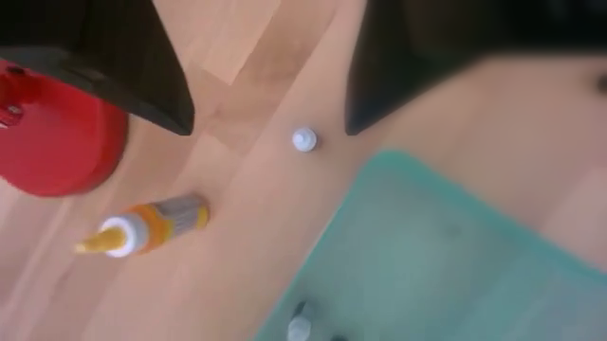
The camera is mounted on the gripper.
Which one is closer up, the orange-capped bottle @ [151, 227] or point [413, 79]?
Point [413, 79].
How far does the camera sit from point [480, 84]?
9.6 in.
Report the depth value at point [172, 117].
3.4 in.
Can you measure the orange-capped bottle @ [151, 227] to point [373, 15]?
7.8 in.
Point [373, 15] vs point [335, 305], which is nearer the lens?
Point [373, 15].
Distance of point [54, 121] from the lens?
11.4 in.
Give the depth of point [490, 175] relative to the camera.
9.7 in.
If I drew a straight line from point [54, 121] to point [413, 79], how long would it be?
13.6 in.
